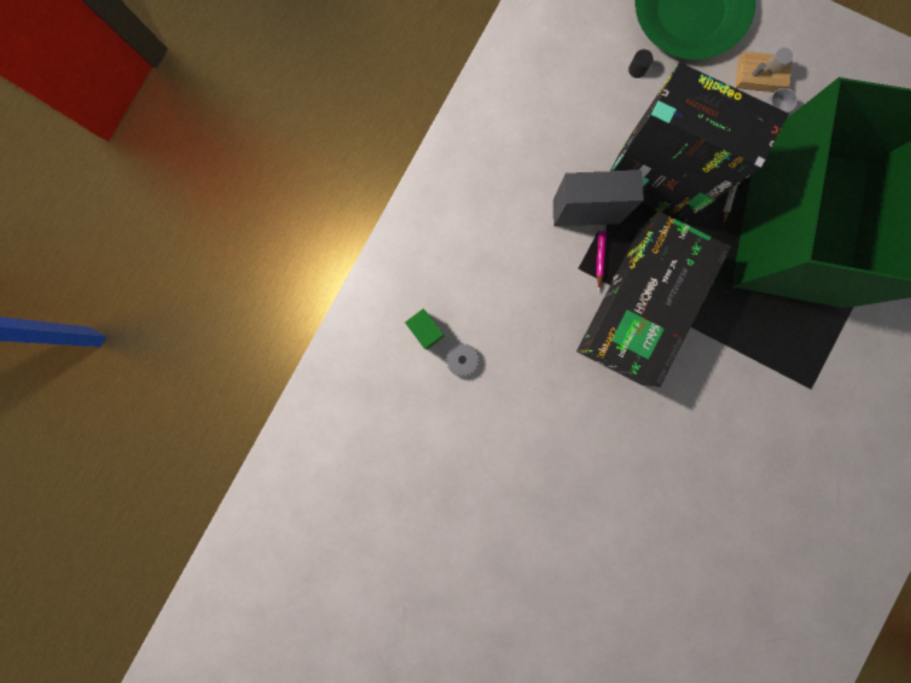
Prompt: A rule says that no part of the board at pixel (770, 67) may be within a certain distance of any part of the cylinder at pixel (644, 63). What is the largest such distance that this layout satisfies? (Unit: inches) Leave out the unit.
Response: 4.6

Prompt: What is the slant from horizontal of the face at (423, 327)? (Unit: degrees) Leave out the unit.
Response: 0

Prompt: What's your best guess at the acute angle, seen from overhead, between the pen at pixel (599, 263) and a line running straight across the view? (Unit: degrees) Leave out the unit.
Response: 86

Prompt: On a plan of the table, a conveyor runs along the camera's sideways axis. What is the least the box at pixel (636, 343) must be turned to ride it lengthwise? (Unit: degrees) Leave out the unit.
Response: 62

